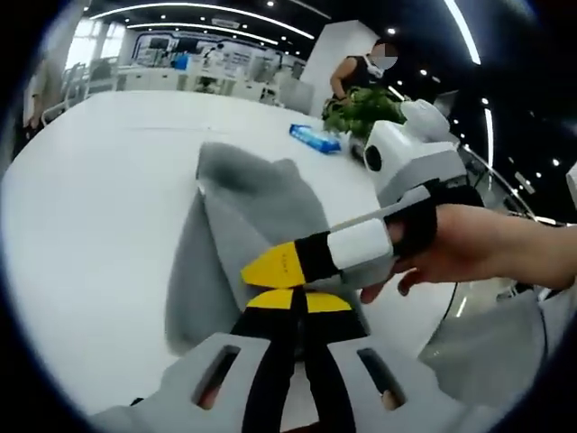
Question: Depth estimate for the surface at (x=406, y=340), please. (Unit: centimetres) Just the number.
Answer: 16.5

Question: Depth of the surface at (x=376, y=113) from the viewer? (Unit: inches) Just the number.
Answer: 21.4

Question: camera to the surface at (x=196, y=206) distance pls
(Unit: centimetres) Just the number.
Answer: 19.7

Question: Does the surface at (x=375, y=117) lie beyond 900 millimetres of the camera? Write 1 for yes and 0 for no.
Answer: 0

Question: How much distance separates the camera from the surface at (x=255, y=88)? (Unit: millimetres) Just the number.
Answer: 2272

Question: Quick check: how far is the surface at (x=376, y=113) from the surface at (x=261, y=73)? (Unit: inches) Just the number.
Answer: 123.8

